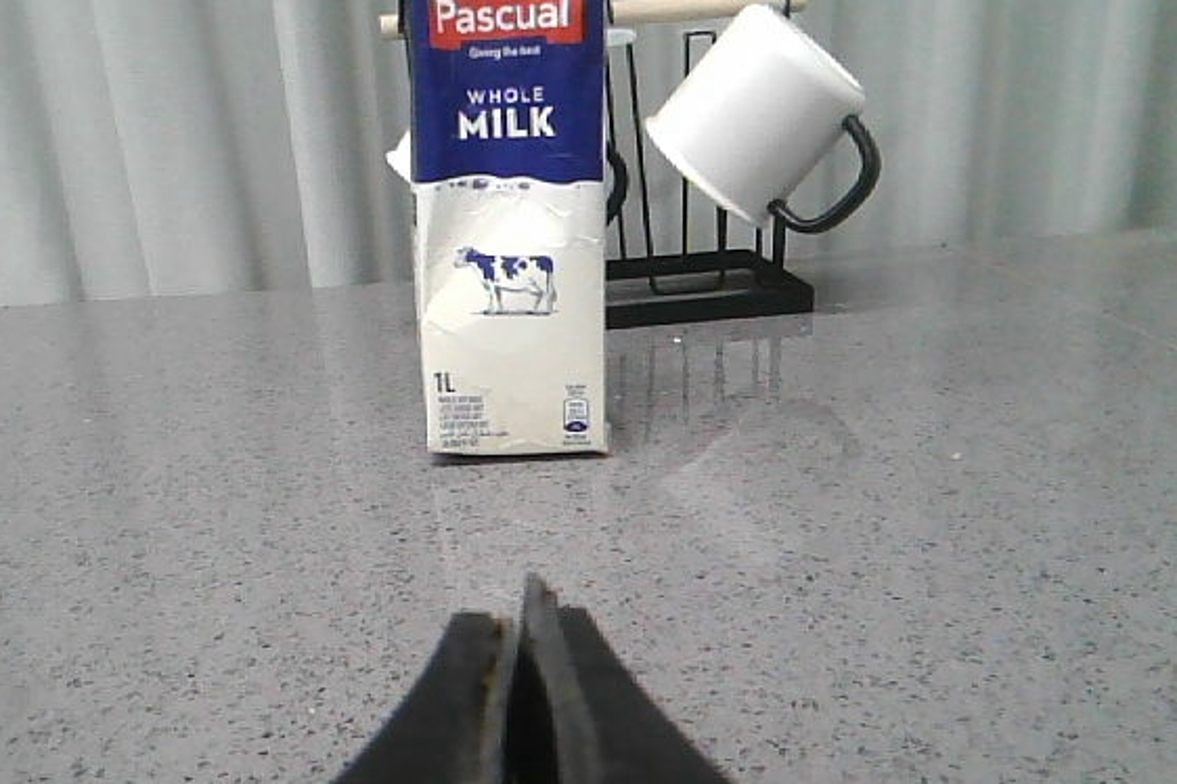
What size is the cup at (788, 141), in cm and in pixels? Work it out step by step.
Actual size ≈ 11.5 cm
Edges: (698, 64), (860, 203)
Size in pixels = √((860 - 698)² + (203 - 64)²) = 213 px
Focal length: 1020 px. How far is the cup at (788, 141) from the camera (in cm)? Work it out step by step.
Distance = focal length · actual size / size in pixels = 1020 · 11.5 / 213 = 55.1 cm
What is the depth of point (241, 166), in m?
0.747
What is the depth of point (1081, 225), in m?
0.783
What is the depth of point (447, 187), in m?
0.384
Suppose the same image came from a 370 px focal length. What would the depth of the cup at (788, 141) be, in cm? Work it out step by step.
Distance = focal length · actual size / size in pixels = 370 · 11.5 / 213 = 20.0 cm
